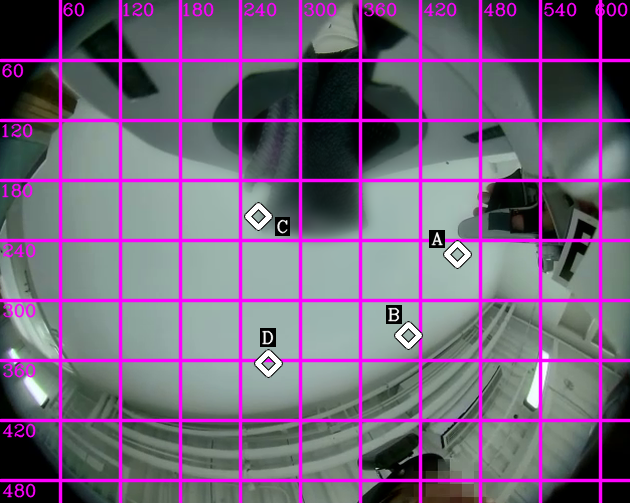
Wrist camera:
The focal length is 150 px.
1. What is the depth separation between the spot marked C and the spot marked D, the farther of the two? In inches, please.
Around 6.7 in.
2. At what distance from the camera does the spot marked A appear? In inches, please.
Around 40.0 in.
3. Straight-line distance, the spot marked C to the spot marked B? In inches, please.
Around 54.5 in.
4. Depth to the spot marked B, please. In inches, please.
Around 41.0 in.
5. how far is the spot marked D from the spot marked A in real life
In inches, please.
Around 65.3 in.
